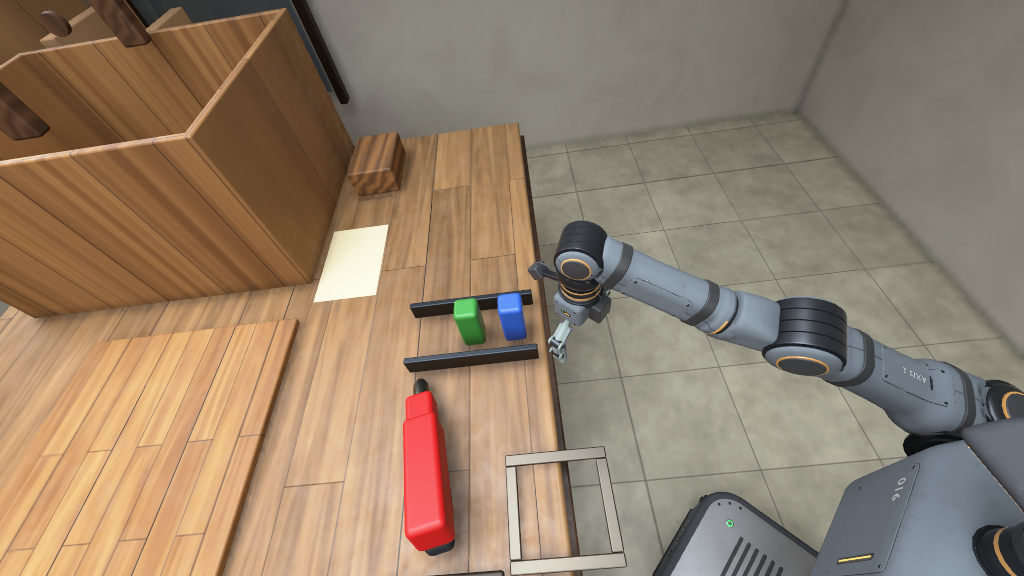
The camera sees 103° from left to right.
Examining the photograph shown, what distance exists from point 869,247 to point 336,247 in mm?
2454

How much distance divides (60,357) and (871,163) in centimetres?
350.7

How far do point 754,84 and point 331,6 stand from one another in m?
2.549

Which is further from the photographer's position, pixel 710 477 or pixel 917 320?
pixel 917 320

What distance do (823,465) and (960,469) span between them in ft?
4.070

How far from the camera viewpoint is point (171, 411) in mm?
967

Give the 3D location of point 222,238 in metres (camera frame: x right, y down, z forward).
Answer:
(-0.728, -0.124, 1.030)

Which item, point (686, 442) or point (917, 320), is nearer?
point (686, 442)

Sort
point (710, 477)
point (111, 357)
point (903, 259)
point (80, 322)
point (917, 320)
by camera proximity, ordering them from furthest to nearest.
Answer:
point (903, 259), point (917, 320), point (710, 477), point (80, 322), point (111, 357)

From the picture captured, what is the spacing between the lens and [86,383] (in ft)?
3.435

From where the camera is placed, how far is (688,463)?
1.556 m

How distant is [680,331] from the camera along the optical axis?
1894 mm

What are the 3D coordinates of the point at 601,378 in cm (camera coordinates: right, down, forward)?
(39.4, 39.8, 180.3)

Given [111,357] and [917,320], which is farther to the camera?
[917,320]

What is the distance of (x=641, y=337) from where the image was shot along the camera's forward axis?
190.0cm

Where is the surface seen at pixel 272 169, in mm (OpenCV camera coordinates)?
(-623, -308, 1065)

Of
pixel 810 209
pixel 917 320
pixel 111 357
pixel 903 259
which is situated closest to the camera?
pixel 111 357

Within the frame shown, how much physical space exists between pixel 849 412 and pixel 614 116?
6.855 ft

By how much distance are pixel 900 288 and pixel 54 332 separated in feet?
10.525

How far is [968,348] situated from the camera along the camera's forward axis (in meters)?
1.686

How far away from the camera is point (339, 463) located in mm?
866

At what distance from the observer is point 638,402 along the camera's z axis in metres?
1.720

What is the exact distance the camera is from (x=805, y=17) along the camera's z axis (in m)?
2.327
